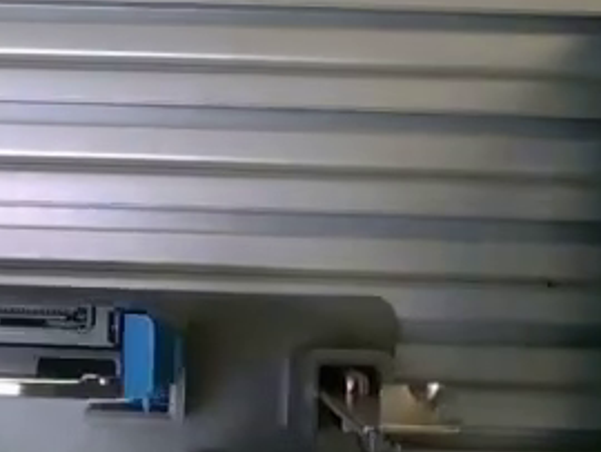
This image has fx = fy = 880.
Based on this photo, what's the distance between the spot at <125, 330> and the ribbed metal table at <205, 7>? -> About 21.2 cm
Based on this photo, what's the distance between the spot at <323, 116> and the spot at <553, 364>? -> About 12.9 cm
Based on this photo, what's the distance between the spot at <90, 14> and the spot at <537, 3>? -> About 17.4 cm
